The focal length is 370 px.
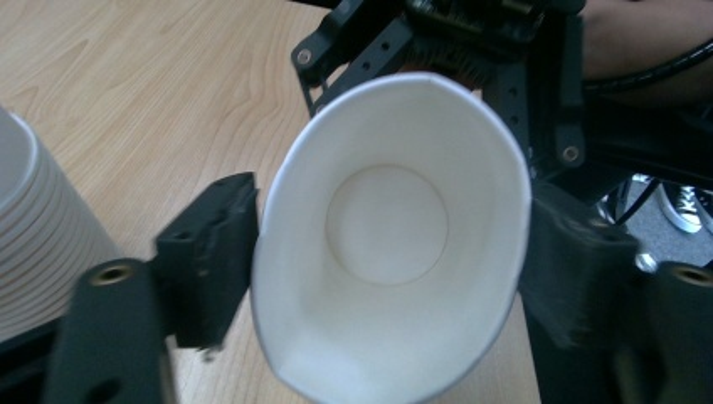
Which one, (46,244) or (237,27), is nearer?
(46,244)

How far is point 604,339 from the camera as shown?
0.066 m

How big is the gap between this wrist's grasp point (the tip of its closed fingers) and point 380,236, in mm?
6

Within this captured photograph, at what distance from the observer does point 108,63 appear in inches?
12.51

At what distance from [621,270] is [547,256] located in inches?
0.57

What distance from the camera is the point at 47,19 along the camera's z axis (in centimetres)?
34.1

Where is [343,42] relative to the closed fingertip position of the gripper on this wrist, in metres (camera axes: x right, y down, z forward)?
(-0.015, -0.065, 0.021)

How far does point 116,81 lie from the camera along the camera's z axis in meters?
0.305

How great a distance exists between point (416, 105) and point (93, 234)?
0.164 meters

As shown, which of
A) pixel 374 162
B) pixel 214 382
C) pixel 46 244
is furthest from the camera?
pixel 214 382

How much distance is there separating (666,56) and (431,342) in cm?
26.2

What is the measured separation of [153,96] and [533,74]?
0.291 metres

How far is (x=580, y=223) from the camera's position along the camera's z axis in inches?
2.70

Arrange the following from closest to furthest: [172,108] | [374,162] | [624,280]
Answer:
1. [624,280]
2. [374,162]
3. [172,108]

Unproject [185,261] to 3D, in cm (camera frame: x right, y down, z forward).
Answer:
(-3.1, 1.1, 6.6)

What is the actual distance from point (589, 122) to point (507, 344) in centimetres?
21.6

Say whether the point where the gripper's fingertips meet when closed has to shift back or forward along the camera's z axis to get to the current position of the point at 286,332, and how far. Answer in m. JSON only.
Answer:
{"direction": "back", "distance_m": 0.024}

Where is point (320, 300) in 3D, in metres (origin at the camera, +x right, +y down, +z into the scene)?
(-0.009, 0.027, 0.101)

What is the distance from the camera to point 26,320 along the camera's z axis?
14.8 cm

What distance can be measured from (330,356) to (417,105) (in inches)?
2.56

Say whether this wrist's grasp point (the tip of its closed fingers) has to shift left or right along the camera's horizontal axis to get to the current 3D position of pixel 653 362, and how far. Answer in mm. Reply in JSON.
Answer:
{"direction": "right", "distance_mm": 34}

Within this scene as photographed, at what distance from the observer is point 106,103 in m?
0.288

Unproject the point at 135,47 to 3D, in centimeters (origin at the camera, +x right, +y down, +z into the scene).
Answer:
(-20.5, -14.3, 33.7)

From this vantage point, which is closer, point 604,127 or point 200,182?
point 200,182

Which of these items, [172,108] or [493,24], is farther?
[172,108]

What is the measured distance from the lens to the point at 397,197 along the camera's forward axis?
113 millimetres

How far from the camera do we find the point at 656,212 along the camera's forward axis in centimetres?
111.7
